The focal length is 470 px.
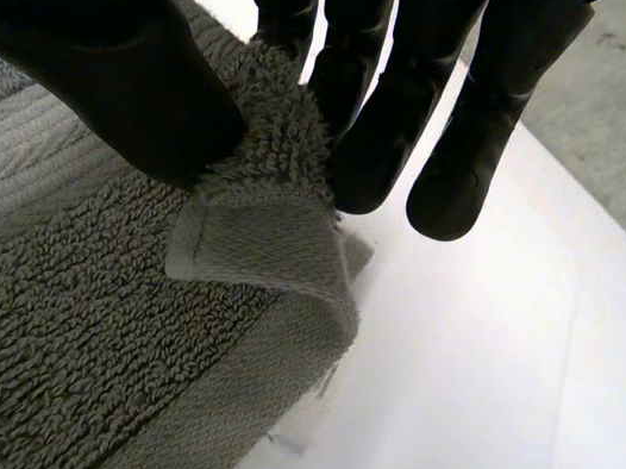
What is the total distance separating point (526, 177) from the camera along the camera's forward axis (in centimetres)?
44.0

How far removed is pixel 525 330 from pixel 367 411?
14.2 cm

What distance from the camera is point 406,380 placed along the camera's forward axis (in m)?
0.195

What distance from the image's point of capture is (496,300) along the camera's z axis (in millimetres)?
273

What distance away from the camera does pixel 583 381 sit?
0.282 metres

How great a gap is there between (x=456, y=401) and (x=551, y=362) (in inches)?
3.88

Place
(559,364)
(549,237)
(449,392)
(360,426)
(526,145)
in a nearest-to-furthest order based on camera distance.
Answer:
(360,426) < (449,392) < (559,364) < (549,237) < (526,145)

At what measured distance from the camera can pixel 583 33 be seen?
1.543 ft

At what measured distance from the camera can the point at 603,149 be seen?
1.648ft

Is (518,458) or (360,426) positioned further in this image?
(518,458)

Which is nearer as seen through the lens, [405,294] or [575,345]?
[405,294]

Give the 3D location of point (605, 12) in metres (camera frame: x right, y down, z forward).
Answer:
(0.278, -0.211, 0.456)

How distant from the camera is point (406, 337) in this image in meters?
0.210

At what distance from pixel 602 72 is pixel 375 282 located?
40.9 cm

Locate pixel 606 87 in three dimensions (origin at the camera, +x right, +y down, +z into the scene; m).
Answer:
(0.294, -0.147, 0.479)

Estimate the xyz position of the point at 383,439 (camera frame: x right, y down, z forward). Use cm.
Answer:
(2.6, 7.6, 17.2)

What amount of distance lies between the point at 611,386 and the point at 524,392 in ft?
0.336

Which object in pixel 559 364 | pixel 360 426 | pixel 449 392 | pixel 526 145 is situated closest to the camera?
pixel 360 426

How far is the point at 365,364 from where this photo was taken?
188 mm

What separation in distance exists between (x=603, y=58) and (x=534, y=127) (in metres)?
0.088

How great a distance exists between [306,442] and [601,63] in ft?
1.613

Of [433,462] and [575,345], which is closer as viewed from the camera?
[433,462]

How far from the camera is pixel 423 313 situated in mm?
226
